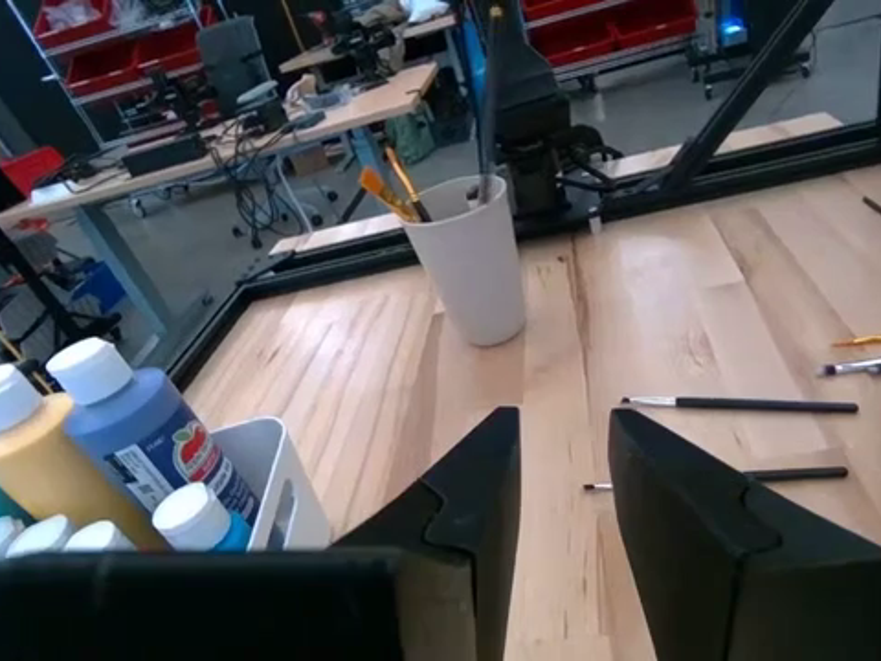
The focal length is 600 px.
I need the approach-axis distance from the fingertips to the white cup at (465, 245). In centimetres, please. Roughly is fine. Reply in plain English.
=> 33cm forward.
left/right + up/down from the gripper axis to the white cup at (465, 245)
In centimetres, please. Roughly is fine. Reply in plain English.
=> The gripper should go 5cm to the left and 3cm down.
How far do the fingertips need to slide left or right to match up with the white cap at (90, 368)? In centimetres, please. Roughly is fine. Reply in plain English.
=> 21cm to the left, more or less.
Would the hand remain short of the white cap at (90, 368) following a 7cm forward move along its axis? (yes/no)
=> Yes.
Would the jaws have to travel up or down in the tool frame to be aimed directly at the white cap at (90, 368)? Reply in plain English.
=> Move down.
